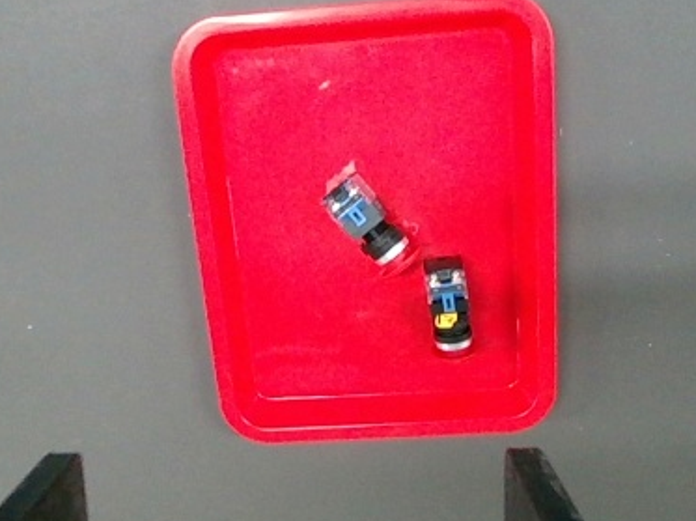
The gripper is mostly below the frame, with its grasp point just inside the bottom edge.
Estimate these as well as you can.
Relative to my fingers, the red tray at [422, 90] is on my right.
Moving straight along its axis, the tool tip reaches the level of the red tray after thirty-eight centimetres.
